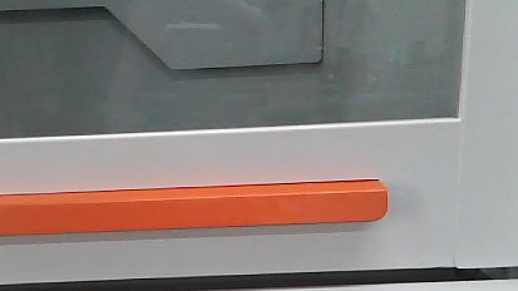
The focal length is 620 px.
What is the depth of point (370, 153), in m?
0.419
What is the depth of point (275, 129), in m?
0.418
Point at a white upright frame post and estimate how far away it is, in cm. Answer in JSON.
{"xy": [504, 104], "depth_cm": 40.3}
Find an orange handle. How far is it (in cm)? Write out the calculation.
Position in the image: (84, 212)
Opposite edges: (88, 192), (89, 232)
Span in the image = sqrt((89 - 88)^2 + (232 - 192)^2) = 40 px
True span ≈ 2.8 cm
Distance = focal length * true span / span in the image = 620 * 2.8 / 40 = 43.4 cm
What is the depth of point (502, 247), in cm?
43.4
